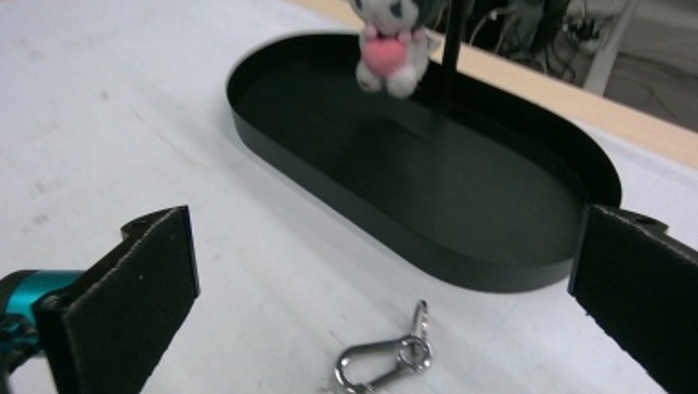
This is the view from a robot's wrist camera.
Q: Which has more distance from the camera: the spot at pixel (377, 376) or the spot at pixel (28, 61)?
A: the spot at pixel (28, 61)
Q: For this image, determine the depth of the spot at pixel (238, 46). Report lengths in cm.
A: It's 41.1 cm away.
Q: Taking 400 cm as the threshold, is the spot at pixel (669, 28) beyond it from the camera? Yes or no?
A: No.
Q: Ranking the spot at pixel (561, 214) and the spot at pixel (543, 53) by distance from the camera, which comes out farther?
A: The spot at pixel (543, 53), by depth.
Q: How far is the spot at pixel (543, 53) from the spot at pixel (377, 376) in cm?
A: 177.2 cm
